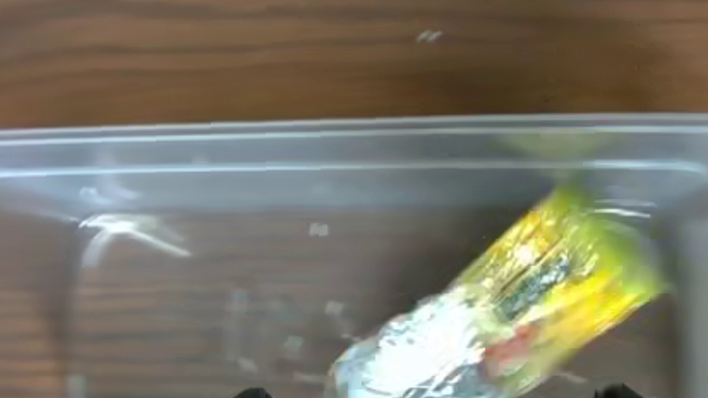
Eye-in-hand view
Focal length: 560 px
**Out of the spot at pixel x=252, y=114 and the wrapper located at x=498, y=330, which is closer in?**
the wrapper located at x=498, y=330

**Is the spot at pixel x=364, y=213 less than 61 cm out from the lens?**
yes

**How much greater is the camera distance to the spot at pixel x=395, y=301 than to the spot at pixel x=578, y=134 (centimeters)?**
9.4 cm

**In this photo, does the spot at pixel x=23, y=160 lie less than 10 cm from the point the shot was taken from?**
no

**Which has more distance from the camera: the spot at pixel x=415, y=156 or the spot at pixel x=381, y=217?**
the spot at pixel x=381, y=217

